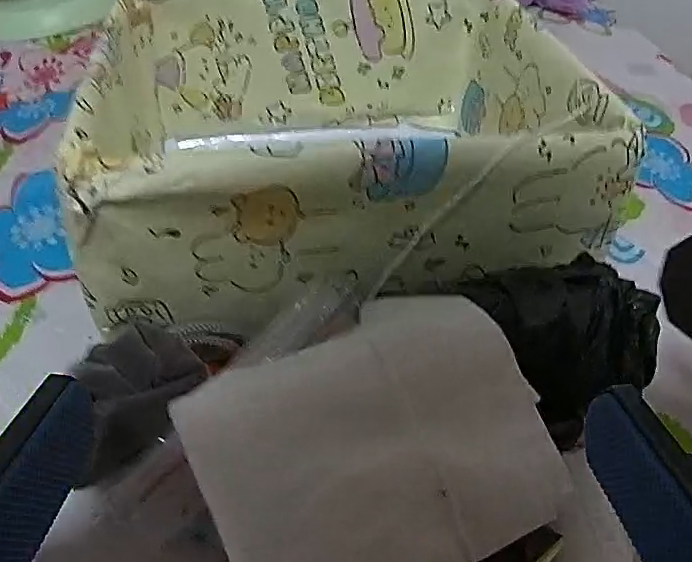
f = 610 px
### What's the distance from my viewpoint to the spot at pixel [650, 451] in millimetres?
91 millimetres.

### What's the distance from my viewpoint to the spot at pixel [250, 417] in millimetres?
145 millimetres.

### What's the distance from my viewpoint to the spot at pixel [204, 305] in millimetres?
209 millimetres.

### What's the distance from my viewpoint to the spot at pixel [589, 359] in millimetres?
189 millimetres.

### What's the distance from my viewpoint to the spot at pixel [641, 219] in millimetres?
312 millimetres.

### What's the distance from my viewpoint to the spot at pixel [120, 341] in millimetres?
178 millimetres.

